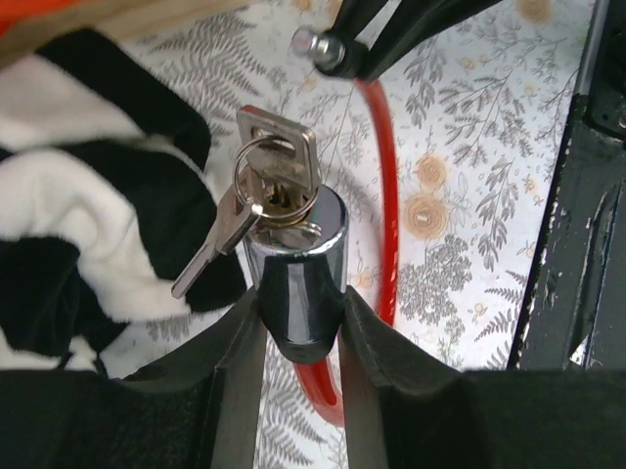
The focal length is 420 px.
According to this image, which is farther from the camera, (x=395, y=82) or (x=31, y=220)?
(x=395, y=82)

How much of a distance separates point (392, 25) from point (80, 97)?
0.191 metres

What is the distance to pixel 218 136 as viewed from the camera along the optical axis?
0.349 m

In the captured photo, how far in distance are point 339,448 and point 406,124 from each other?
279mm

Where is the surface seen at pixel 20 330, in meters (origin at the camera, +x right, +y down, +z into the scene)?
(-0.150, 0.049, 0.211)

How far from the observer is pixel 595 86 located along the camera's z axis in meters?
0.416

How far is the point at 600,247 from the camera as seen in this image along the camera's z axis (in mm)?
390

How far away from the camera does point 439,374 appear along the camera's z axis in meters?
0.074

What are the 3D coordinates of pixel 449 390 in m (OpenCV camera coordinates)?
(0.013, 0.014, 0.039)

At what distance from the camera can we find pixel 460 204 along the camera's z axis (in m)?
0.375

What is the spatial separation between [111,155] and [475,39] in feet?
1.160

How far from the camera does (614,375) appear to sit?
0.114ft

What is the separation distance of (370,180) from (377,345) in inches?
11.21

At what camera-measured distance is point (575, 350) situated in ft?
1.204

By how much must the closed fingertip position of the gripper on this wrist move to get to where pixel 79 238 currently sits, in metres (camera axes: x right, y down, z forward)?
(-0.129, -0.018, 0.087)

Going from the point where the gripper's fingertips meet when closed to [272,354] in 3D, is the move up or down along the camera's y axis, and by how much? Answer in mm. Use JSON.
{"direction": "down", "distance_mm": 73}

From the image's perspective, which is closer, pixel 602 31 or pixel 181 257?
pixel 181 257

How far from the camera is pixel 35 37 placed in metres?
0.300

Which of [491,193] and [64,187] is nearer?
[64,187]

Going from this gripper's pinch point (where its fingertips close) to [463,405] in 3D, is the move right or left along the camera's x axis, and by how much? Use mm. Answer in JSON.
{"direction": "right", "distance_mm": 16}

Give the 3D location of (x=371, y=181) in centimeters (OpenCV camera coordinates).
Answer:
(5.0, -4.6, 36.5)

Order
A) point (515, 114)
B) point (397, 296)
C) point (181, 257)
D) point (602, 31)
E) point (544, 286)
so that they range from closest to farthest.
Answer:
point (181, 257)
point (397, 296)
point (544, 286)
point (515, 114)
point (602, 31)

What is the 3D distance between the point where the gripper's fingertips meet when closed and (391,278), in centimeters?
20.7

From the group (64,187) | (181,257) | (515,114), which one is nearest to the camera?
(64,187)

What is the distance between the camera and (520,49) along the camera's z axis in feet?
1.370

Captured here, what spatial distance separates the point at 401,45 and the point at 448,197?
0.764 ft

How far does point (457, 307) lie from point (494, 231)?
0.079 metres
